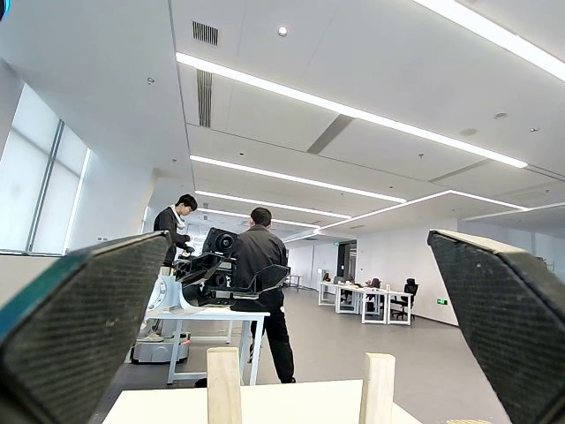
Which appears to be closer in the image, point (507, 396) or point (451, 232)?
point (507, 396)

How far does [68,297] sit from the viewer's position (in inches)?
2.14

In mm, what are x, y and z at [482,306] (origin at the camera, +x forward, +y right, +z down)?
(68, 48, 21)

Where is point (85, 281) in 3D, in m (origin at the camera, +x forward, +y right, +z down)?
(0.059, -0.046, 0.012)

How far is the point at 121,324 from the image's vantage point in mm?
72

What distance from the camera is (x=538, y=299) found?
53 mm

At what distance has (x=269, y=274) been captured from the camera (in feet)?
1.107

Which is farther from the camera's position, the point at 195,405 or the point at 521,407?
the point at 195,405

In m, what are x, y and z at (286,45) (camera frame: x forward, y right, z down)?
(1.932, -0.061, -1.283)

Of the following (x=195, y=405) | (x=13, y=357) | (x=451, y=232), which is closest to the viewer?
(x=13, y=357)

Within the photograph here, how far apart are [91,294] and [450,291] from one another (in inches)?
3.87

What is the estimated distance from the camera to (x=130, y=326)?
76 mm

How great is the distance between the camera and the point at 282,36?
1872mm

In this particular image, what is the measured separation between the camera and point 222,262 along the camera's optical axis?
34.9 centimetres

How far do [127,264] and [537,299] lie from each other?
0.096 m

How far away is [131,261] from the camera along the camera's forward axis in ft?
0.248

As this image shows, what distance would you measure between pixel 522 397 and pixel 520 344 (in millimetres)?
11

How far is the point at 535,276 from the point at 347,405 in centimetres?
77.4

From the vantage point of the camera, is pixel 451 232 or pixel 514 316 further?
pixel 451 232

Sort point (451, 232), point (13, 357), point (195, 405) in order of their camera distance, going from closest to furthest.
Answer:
point (13, 357)
point (451, 232)
point (195, 405)

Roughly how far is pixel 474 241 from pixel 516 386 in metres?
0.035

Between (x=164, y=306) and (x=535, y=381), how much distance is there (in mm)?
406

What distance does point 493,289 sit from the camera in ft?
0.212
